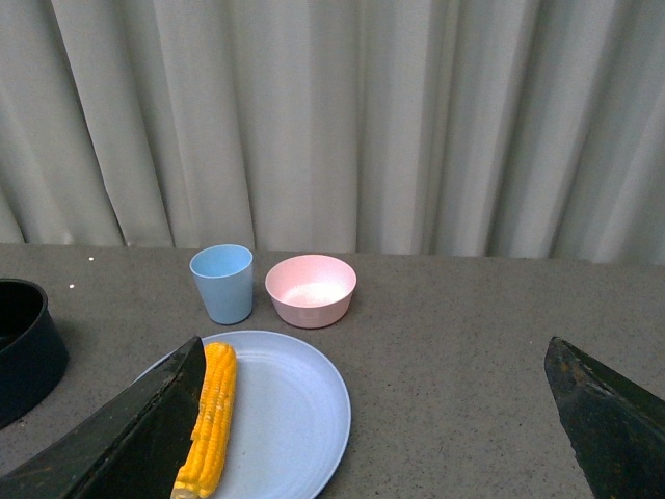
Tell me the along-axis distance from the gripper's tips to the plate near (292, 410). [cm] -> 20.6 cm.
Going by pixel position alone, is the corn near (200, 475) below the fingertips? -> Yes.
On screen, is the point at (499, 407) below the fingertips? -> Yes.
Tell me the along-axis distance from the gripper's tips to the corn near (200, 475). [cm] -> 11.5 cm.
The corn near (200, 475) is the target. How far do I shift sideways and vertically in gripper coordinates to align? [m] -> 0.112 m left / 0.240 m down.
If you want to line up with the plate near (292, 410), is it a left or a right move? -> Left.
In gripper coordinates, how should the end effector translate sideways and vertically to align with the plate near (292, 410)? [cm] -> 5.0 cm left / 27.4 cm down.
